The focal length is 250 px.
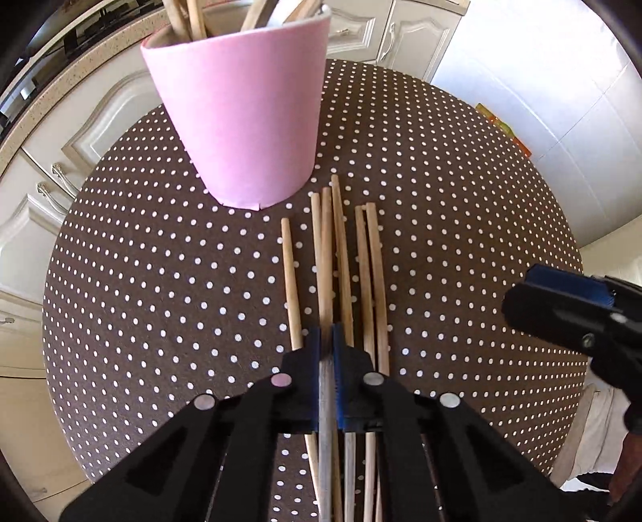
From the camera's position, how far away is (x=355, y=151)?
0.554 feet

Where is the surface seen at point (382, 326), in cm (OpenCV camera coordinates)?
(3.3, 3.2, 13.2)

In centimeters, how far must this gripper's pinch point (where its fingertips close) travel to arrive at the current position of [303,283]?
3.0

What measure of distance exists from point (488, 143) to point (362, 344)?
246 millimetres

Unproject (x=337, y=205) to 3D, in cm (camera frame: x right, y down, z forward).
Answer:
(0.9, -3.9, 15.0)

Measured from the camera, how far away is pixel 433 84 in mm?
746

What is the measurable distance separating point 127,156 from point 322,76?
0.186 metres

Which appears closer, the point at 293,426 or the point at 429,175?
the point at 293,426

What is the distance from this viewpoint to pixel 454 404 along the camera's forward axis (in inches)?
2.42

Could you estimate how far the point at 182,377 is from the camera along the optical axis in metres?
0.115

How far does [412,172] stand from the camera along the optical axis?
16.8 centimetres

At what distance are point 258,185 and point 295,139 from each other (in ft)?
0.113

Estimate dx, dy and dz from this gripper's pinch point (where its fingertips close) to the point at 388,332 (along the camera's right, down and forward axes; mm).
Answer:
(37, 1, 4)

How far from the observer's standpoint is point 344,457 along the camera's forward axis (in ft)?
0.360

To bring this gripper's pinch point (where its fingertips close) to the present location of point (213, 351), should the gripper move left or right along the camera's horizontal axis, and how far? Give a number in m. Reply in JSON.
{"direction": "left", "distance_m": 0.060}

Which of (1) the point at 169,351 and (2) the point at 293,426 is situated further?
(1) the point at 169,351

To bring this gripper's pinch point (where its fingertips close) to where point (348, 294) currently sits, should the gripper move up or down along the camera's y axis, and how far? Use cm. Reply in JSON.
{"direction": "up", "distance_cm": 2.1}

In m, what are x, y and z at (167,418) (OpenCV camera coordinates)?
(-0.093, 0.089, 0.106)

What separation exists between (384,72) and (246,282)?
0.270 metres

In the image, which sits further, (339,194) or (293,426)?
(339,194)

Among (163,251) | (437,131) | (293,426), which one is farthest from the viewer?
(437,131)

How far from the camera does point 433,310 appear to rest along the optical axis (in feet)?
0.461

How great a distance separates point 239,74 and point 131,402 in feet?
0.600

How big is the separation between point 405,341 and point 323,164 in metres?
0.128

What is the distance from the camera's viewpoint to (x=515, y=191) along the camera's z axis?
182mm

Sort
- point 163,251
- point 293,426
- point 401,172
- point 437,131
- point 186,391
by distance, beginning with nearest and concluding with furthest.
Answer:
point 293,426 < point 186,391 < point 163,251 < point 401,172 < point 437,131

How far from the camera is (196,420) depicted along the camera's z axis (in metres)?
0.055
